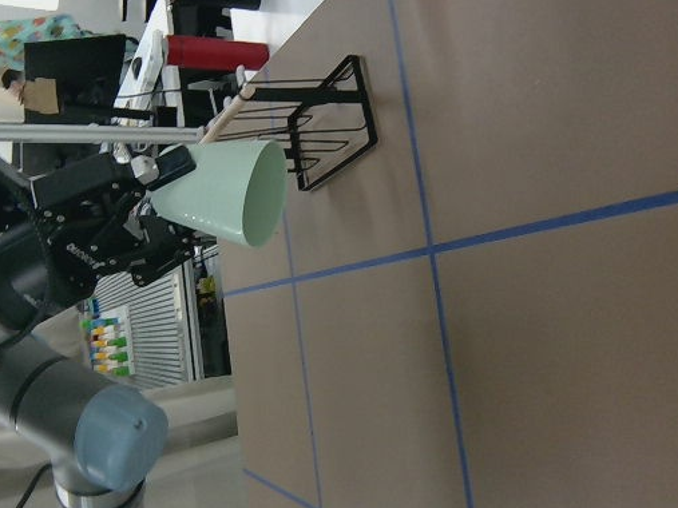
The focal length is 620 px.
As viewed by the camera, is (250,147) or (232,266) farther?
(232,266)

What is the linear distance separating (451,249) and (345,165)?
9.74 inches

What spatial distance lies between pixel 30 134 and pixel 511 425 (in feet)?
3.650

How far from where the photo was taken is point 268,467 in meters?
1.286

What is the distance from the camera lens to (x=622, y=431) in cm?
53.4

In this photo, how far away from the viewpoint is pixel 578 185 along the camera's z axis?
549 millimetres

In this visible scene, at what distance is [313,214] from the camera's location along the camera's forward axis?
3.277 ft

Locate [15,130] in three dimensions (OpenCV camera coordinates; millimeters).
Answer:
(-675, -258, 1251)

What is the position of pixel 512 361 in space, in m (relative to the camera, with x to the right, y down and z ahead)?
(0.176, 0.109, 0.639)

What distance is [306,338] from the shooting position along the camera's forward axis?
106.8 centimetres

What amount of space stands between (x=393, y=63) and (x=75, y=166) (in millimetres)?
459

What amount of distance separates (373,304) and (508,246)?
10.88 inches

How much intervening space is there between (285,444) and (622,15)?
3.131 ft

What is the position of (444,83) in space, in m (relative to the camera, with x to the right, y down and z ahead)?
(0.118, -0.191, 0.689)

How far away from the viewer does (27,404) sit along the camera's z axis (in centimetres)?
56.0

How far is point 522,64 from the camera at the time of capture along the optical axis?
589 mm

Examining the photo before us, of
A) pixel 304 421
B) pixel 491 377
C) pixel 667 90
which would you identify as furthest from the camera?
pixel 304 421

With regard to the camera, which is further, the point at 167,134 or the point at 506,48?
the point at 167,134

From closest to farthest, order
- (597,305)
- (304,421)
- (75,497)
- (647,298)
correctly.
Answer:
(647,298) → (597,305) → (75,497) → (304,421)

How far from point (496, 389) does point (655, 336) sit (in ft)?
0.661

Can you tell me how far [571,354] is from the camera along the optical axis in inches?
22.60

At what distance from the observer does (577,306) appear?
56.2cm
